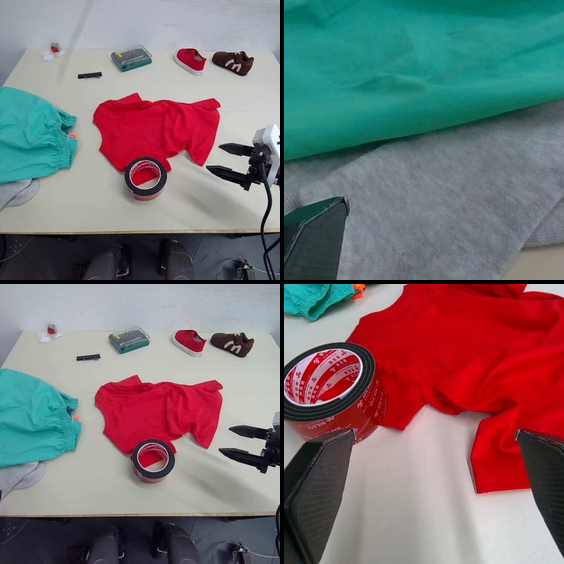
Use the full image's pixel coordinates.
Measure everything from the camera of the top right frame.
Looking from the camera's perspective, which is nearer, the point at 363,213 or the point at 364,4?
the point at 363,213

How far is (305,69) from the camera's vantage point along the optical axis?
23.7 centimetres

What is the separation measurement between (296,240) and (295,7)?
21.4 cm

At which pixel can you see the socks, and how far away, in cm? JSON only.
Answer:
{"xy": [459, 247], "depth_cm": 15.0}

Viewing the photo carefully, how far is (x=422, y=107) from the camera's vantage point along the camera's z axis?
0.192 meters

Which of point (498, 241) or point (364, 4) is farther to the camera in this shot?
point (364, 4)

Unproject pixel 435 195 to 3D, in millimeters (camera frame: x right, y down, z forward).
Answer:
(5, 24, 167)

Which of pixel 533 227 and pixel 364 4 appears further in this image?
pixel 364 4

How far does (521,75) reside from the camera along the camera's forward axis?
0.199 meters

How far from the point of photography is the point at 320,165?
0.197 m

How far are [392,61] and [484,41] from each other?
0.182ft

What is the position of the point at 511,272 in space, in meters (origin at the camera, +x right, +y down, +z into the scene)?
(0.034, 0.052, 0.148)

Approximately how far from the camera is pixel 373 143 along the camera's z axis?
19.7 cm

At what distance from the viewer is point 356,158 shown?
193 millimetres

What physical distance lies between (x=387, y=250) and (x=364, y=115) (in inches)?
2.95

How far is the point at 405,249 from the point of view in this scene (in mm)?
150

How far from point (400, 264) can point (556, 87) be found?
108mm

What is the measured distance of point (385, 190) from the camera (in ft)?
0.561
